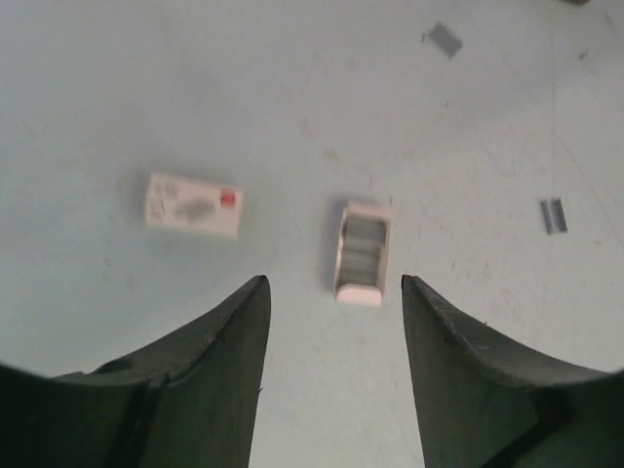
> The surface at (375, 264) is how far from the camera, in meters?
0.28
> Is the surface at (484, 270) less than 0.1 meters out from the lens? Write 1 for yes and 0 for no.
0
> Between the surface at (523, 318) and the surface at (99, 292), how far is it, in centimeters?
28
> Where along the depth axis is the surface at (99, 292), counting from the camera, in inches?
10
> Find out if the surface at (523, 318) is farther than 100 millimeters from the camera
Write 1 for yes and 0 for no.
1
